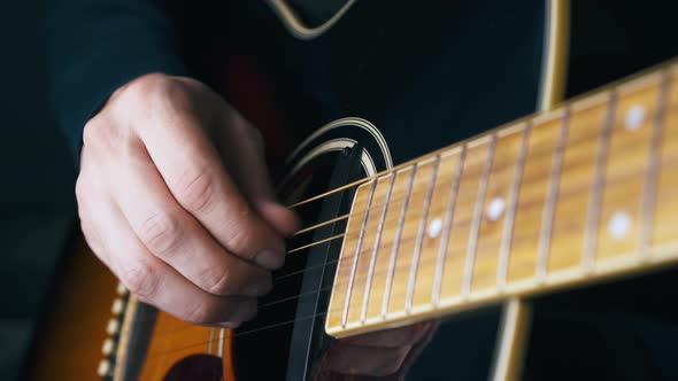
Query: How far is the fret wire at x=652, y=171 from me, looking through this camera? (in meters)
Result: about 0.26 meters
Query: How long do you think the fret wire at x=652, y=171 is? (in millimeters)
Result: about 50 millimeters
